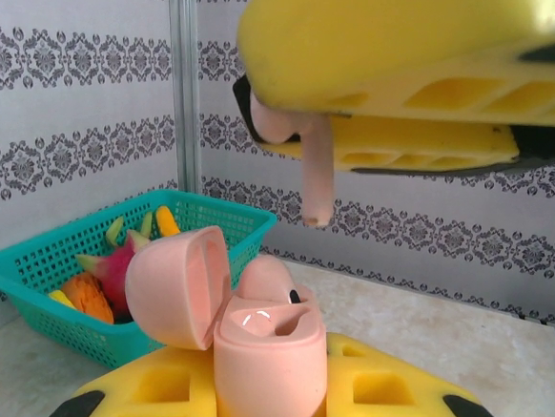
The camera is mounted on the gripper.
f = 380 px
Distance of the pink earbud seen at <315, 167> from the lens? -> Roughly 7.0 centimetres.
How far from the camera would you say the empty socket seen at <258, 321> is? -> Approximately 7.0 centimetres.
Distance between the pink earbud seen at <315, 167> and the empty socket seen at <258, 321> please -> My estimate is 3.0 centimetres.
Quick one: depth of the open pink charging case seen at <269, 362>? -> 5.7 centimetres or so.
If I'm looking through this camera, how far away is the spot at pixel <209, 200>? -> The camera is 67.6 centimetres from the spot at pixel <209, 200>.
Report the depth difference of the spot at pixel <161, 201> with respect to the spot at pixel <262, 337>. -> The spot at pixel <161, 201> is farther by 64.3 centimetres.
